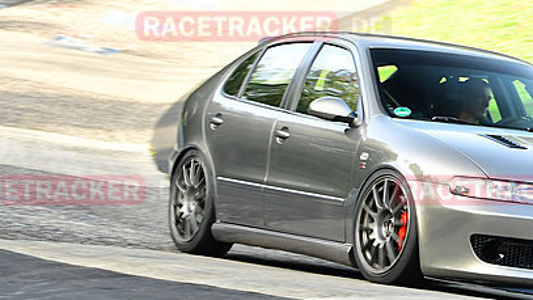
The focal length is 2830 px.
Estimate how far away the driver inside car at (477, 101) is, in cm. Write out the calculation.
Edges: (475, 78), (475, 124)
Physical size ≈ 27.6 cm
Size in the image = 124 − 78 = 46 px
Distance = focal length × physical size / size in the image = 2830 × 27.6 / 46 = 1698.0 cm
